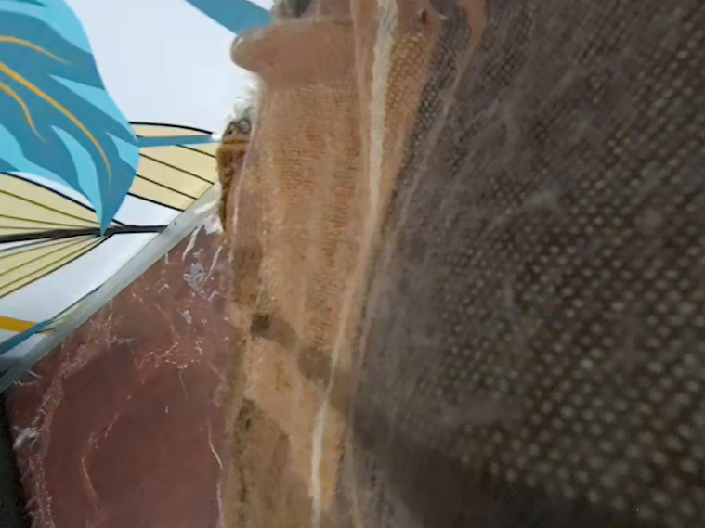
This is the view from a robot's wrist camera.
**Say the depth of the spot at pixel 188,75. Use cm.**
Roughly 34.0 centimeters

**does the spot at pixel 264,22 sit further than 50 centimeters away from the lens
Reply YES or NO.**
NO

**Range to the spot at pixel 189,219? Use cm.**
Roughly 42.6 centimeters

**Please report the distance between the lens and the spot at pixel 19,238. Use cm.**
Roughly 44.1 centimeters

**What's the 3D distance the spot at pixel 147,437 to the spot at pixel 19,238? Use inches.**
Roughly 5.4 inches

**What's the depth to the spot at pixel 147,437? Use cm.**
Roughly 42.7 centimeters

